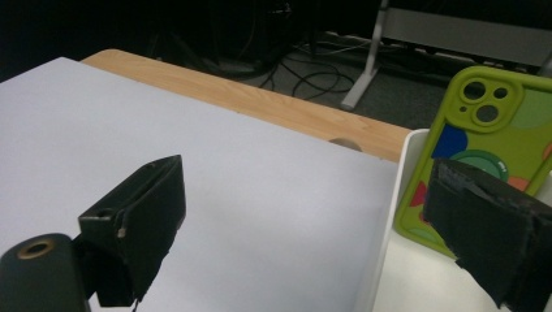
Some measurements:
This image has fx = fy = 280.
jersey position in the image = Jersey not found.
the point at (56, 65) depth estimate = 508 millimetres.
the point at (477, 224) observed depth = 72 millimetres.
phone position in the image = (486, 146)
